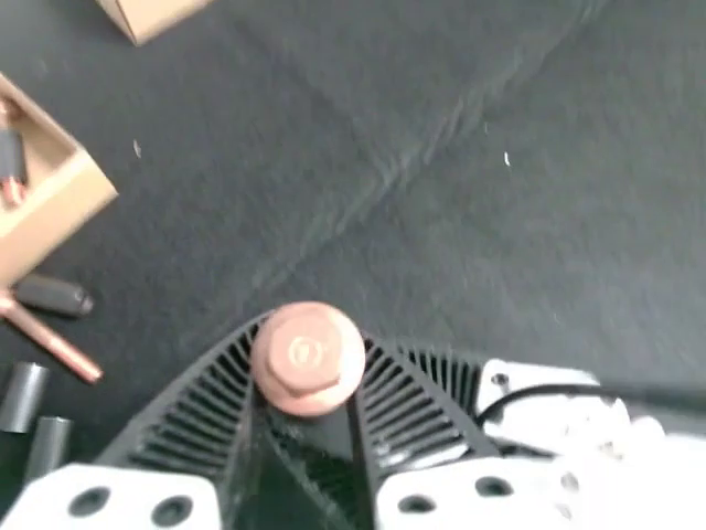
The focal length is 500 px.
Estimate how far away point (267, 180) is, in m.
0.300
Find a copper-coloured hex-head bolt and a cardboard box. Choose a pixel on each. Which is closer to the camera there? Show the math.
Copper-coloured hex-head bolt: at (307, 348), depth ≈ 10.1 cm
Cardboard box: at (70, 188), depth ≈ 25.9 cm
Compare the depths: 10.1 < 25.9
Closer to the camera: copper-coloured hex-head bolt
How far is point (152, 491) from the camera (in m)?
0.071
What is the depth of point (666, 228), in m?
0.306
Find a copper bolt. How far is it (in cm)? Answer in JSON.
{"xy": [55, 348], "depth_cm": 25.1}
